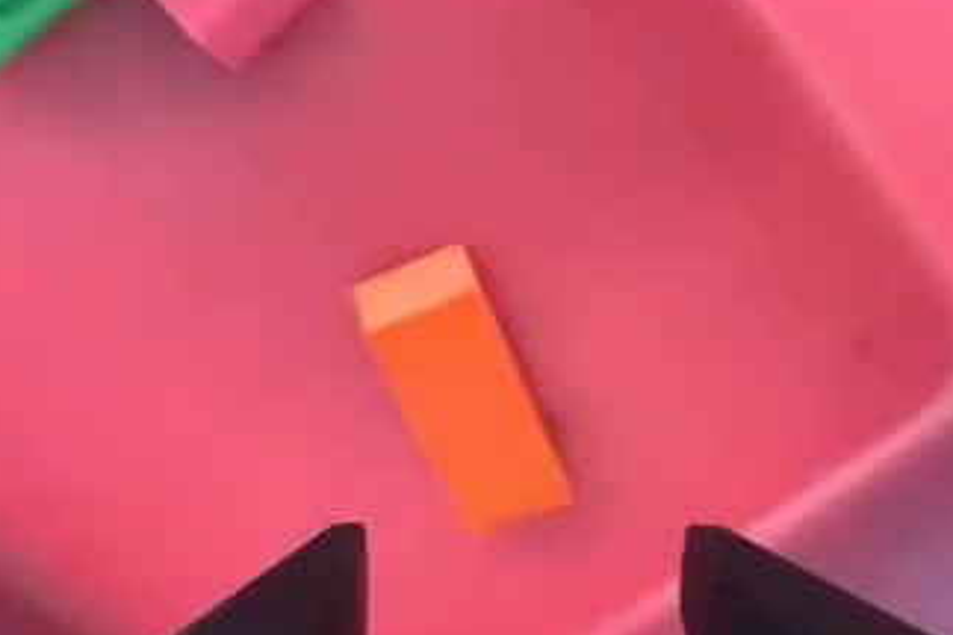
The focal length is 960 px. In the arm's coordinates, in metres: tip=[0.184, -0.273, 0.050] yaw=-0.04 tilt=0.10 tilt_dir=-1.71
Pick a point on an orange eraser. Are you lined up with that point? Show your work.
Orange eraser: pixel (426, 311)
Where the gripper would land: (519, 372)
Offset right in the image ≈ -0.015 m
Offset up in the image ≈ 0.010 m
Image right, in the arm's axes = (cos(yaw), sin(yaw)) = (cos(-0.04), sin(-0.04)) = (0.999, -0.040)
Image up, in the arm's axes = (-sin(yaw), cos(yaw)) = (0.040, 0.999)
Move = offset right × image right + offset up × image up = -0.015 × (0.999, -0.040) + 0.010 × (0.040, 0.999) = (-0.015, 0.011) m
New position = tip + move = (0.184, -0.273) + (-0.015, 0.011) = (0.169, -0.262) m
Length of the move = √((-0.015)² + 0.011²) = 0.019 m
Lined up (within 0.02 m)? 0.019 < 0.02, so yes
